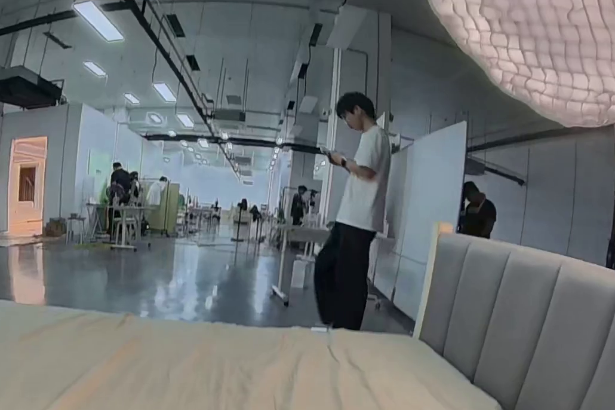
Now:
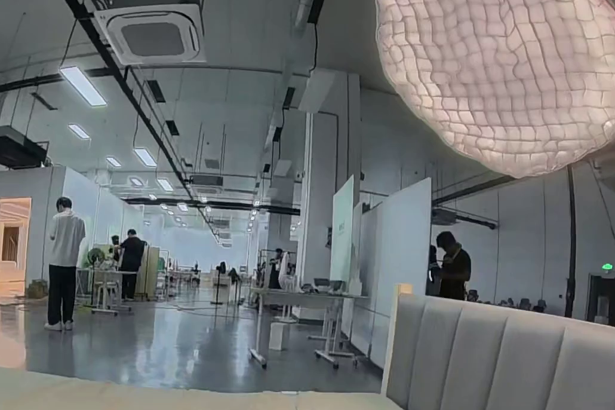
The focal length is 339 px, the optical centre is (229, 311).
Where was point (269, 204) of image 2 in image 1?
[293, 141]
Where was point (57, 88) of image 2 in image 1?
[70, 24]
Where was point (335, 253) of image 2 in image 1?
[361, 193]
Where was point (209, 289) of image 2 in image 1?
[229, 226]
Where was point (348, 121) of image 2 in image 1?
[378, 60]
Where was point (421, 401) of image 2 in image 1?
[459, 348]
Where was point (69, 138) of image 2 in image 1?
[85, 75]
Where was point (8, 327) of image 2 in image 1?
[26, 266]
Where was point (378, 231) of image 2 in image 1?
[407, 174]
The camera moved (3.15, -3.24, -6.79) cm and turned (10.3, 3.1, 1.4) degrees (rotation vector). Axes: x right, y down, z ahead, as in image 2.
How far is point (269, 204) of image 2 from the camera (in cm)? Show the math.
In image 1: (293, 141)
Lens distortion: too large to triangulate
Estimated depth ≈ 727.3 cm
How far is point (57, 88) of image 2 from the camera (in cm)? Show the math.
In image 1: (70, 24)
Lens distortion: too large to triangulate
Estimated depth ≈ 550.5 cm
